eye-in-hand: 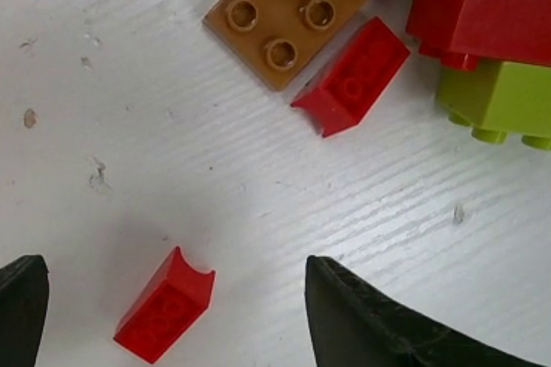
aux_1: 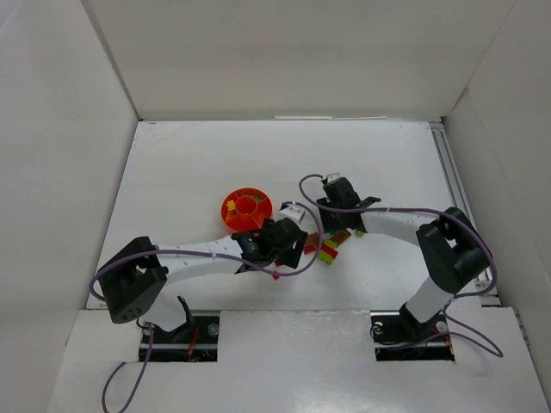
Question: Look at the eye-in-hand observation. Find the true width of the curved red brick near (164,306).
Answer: Close to 1.7 cm.

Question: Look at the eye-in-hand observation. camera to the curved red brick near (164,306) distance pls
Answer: Somewhere near 17.8 cm.

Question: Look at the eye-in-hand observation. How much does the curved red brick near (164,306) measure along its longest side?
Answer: It's about 3.4 cm long.

